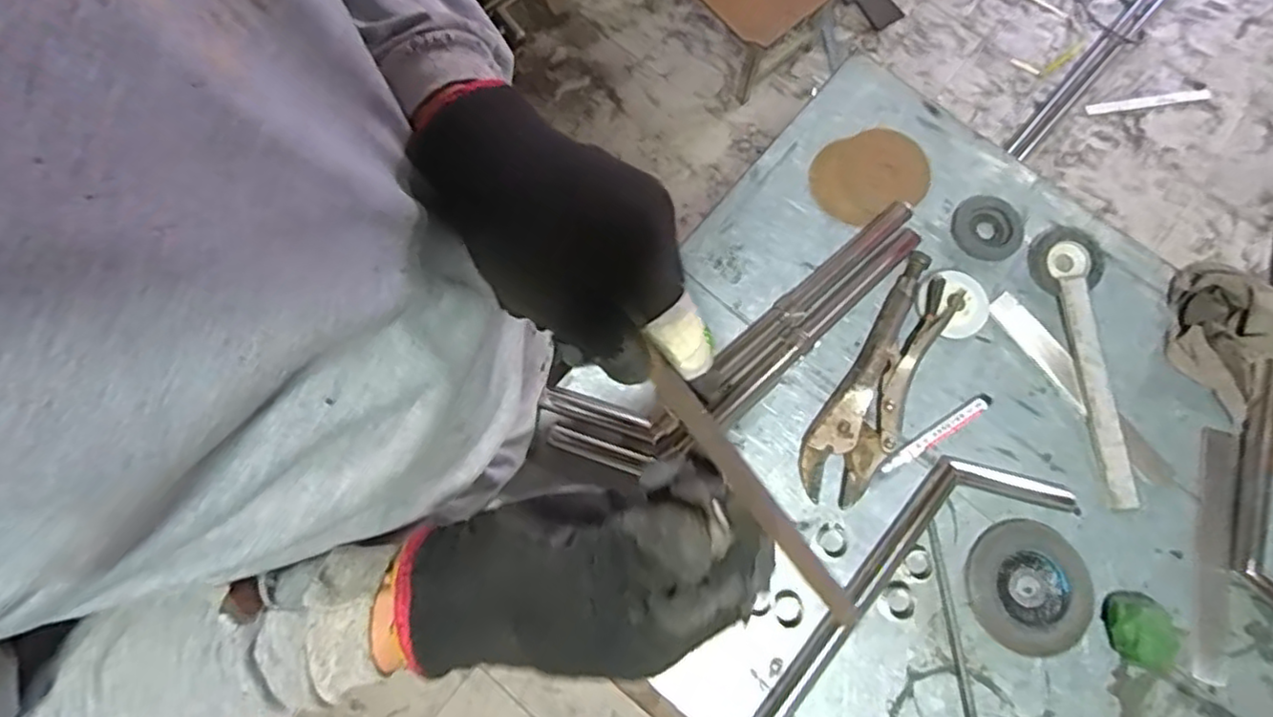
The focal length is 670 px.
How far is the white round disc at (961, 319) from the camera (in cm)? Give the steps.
Edges: (915, 305), (989, 305)
Actual span across the view ≈ 6.4 cm
Span in the image = 989 - 915 = 74 px
Distance = focal length × actual span / span in the image = 670 × 6.4 / 74 = 57.9 cm
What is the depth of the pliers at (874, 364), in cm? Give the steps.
Edges: (945, 279), (814, 503)
Actual span across the view ≈ 21.5 cm
Span in the image = √((945 - 814)² + (503 - 279)²) = 259 px
Distance = focal length × actual span / span in the image = 670 × 21.5 / 259 = 55.6 cm
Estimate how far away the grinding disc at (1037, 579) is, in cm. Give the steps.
Edges: (1029, 519), (1029, 656)
Actual span across the view ≈ 10.6 cm
Span in the image = 656 - 519 = 137 px
Distance = focal length × actual span / span in the image = 670 × 10.6 / 137 = 51.8 cm
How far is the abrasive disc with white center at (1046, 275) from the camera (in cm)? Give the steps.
Edges: (1026, 261), (1105, 261)
Actual span across the view ≈ 6.9 cm
Span in the image = 1105 - 1026 = 79 px
Distance = focal length × actual span / span in the image = 670 × 6.9 / 79 = 58.5 cm
